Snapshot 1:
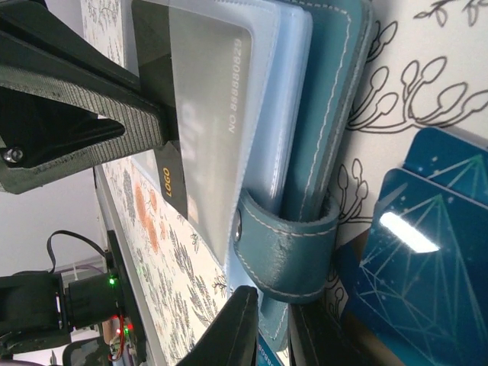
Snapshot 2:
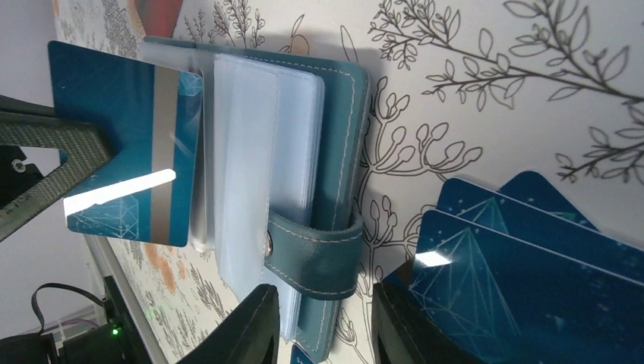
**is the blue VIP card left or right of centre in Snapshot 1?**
Right

